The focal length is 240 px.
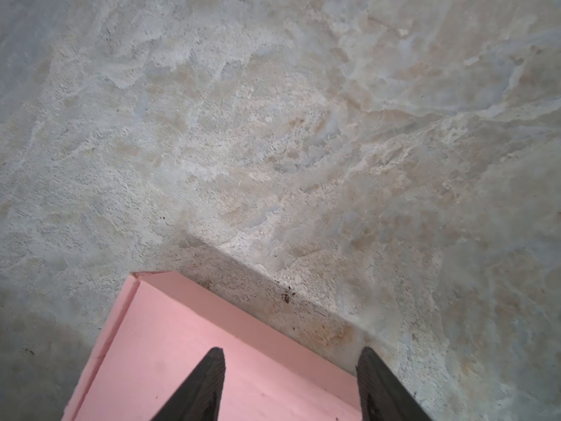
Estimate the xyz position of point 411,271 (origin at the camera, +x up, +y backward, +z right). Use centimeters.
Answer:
(-4.0, -15.9, 9.1)

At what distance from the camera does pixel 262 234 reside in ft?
0.585

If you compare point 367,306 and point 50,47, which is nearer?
point 367,306

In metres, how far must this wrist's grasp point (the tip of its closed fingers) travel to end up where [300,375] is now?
0.041

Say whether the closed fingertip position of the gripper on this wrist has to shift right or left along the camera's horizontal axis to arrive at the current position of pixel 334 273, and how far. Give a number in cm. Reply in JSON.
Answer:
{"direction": "right", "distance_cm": 3.7}

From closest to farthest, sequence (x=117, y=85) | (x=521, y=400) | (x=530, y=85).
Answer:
(x=521, y=400) < (x=530, y=85) < (x=117, y=85)

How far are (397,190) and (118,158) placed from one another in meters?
0.227

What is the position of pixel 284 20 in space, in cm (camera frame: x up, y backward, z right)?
(14.9, -20.9, 0.3)

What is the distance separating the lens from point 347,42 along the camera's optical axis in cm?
19.7

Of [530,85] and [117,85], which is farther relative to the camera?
[117,85]

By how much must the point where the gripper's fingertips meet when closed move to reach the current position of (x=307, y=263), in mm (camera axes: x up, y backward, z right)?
(20, -79, 19)

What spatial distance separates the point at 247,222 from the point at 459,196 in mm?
153

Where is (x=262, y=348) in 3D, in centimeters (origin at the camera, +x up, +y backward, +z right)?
(-7.3, -13.1, -1.0)

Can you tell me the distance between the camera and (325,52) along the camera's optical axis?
19.9 cm

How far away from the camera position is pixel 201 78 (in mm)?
211

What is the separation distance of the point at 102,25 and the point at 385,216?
0.984 feet

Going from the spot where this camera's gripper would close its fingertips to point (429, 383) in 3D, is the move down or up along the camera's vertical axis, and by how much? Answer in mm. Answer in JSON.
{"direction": "down", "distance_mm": 49}

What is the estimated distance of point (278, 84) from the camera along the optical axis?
0.655 feet

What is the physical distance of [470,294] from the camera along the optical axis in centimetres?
15.1

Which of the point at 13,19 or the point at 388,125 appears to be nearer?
the point at 388,125

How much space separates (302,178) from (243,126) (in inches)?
2.49

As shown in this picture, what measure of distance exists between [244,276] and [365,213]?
9.8cm

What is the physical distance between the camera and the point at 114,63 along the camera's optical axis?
8.93 inches

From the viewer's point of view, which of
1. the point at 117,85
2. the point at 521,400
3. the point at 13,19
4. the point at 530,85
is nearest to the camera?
the point at 521,400

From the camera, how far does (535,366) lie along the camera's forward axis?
138 mm

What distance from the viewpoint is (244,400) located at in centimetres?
12.2

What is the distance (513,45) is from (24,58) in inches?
16.55
